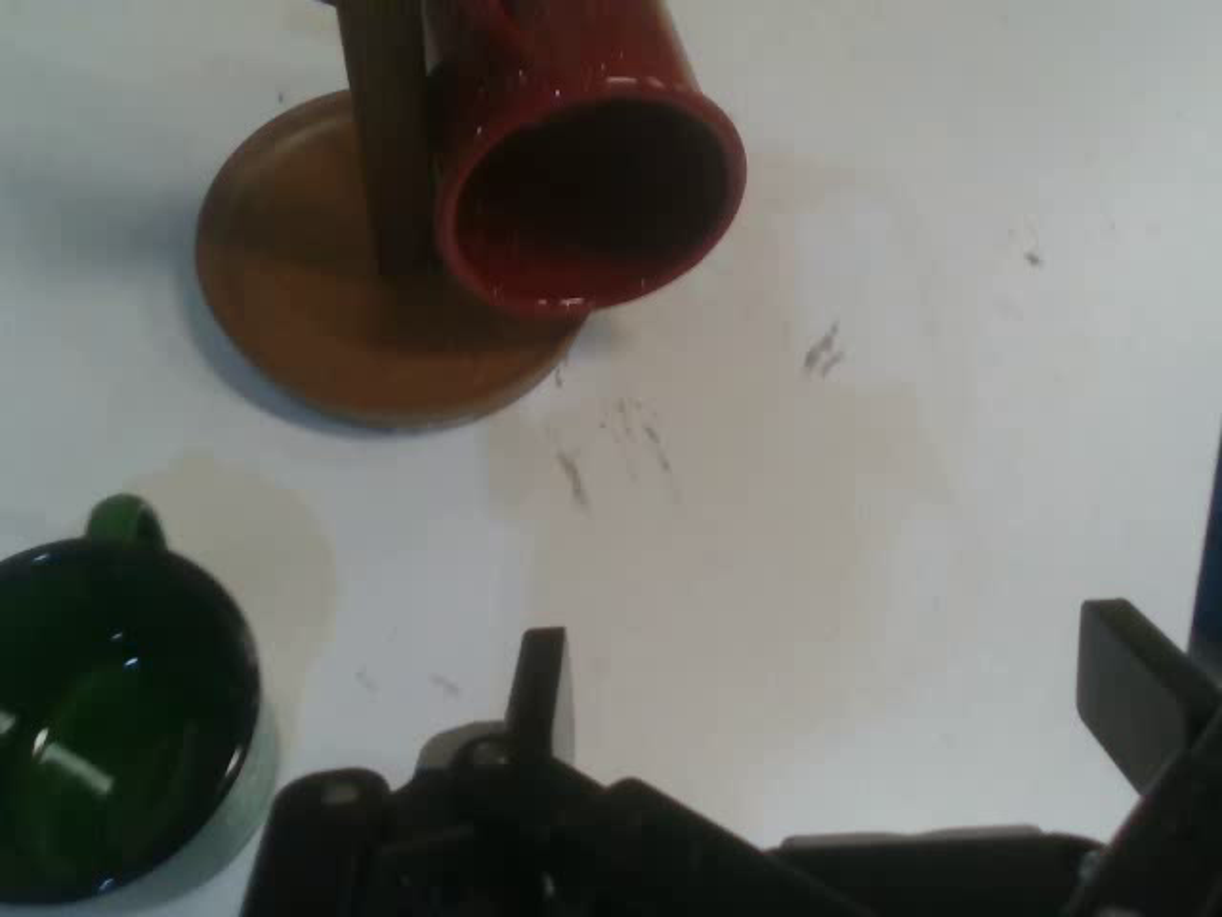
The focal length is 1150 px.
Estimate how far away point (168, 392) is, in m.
0.407
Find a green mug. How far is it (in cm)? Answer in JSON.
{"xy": [138, 734], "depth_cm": 34.4}
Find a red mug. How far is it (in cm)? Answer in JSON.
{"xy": [592, 176], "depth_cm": 41.0}
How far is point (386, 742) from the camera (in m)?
0.362
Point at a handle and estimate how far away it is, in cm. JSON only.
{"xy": [121, 520], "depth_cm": 32.7}
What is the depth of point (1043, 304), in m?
0.460
